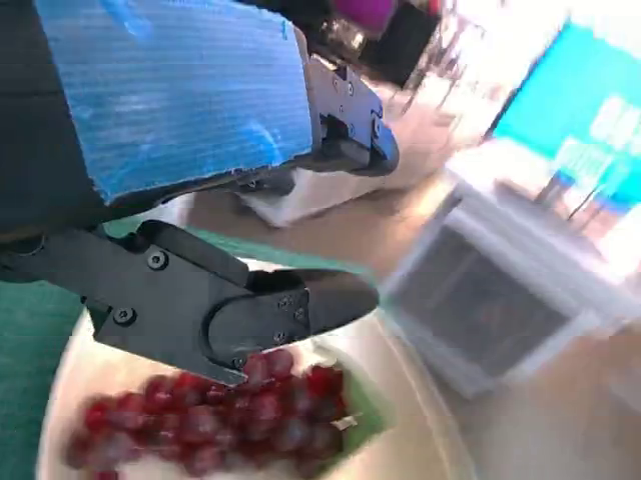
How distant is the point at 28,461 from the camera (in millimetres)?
201

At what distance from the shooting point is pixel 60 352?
252 millimetres

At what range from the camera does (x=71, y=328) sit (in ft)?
0.883

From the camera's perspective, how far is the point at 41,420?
0.717 feet

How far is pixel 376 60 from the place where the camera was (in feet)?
6.206

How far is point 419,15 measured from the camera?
5.720 feet

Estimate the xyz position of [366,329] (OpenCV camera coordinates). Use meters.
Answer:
(0.039, 0.073, 0.329)

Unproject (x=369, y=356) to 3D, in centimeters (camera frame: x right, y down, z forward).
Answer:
(4.1, 9.4, 32.2)

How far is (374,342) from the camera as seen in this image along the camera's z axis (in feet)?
1.061

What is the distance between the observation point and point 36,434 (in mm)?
213

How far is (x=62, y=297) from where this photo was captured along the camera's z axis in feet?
0.935

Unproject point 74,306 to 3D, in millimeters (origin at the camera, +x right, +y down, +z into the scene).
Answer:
(-178, 47, 284)
